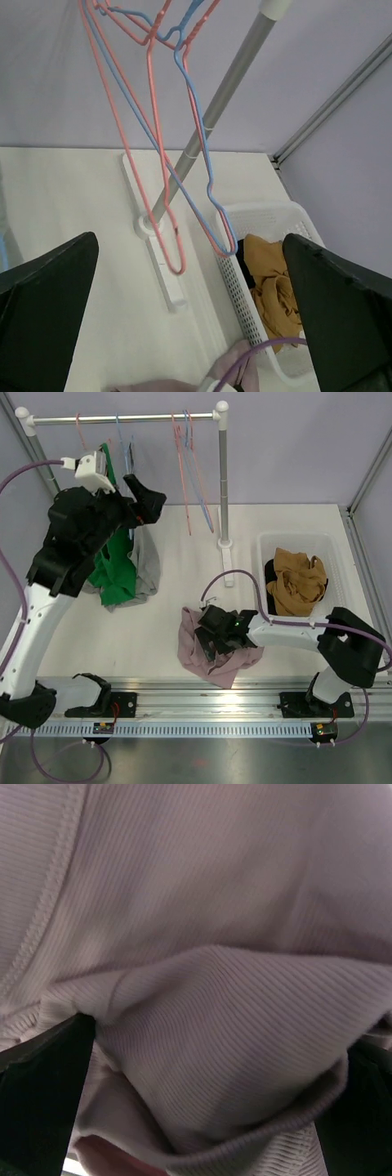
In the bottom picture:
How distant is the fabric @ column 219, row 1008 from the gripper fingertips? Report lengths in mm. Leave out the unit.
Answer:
49
